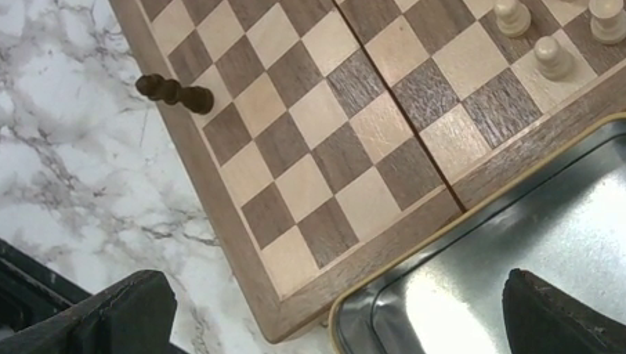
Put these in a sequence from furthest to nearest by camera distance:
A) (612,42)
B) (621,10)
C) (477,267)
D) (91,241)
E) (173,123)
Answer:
(91,241), (173,123), (477,267), (612,42), (621,10)

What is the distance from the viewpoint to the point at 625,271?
27.6 cm

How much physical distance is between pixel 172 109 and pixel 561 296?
1.112 ft

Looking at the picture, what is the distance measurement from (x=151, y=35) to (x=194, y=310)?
193 millimetres

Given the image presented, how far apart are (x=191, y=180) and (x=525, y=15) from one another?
0.251 metres

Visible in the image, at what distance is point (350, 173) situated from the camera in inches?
13.23

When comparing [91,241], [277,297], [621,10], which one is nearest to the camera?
[621,10]

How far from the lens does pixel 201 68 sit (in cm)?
40.2

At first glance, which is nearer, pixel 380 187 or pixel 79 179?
pixel 380 187

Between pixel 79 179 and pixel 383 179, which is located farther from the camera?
pixel 79 179

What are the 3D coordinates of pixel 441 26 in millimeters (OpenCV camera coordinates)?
(68, -79, 316)

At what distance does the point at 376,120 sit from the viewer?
1.085ft

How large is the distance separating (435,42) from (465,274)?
12.5 cm

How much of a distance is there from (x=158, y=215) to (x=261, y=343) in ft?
0.414

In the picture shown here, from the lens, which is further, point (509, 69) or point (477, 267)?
point (477, 267)

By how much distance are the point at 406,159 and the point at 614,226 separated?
4.28 inches

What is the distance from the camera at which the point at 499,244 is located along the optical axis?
31.0 cm

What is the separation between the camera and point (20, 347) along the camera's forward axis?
9.5cm

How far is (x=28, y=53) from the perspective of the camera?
542 mm

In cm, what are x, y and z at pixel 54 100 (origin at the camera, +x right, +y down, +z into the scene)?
(-21.5, -6.3, 51.9)

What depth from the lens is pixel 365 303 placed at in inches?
12.82

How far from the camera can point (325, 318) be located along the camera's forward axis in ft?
1.152

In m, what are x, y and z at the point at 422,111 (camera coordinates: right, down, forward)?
(0.058, -0.034, 0.317)
